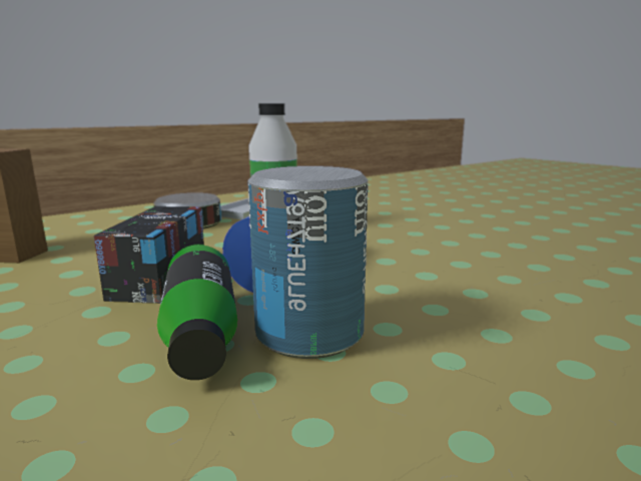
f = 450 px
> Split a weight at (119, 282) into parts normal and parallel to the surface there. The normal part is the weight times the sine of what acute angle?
approximately 0 degrees
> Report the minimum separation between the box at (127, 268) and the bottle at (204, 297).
approximately 8 millimeters
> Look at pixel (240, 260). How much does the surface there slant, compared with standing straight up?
approximately 0 degrees
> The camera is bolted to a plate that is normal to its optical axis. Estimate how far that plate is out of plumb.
approximately 16 degrees
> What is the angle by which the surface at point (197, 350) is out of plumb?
approximately 0 degrees
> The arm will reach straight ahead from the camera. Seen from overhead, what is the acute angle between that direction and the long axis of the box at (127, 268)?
approximately 5 degrees
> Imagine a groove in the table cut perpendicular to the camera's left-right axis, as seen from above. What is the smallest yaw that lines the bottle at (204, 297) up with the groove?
approximately 14 degrees
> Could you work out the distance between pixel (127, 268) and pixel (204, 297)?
approximately 122 millimeters
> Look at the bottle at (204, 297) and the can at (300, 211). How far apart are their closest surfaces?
approximately 12 millimeters
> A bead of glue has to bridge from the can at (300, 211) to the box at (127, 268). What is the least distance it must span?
approximately 92 millimeters
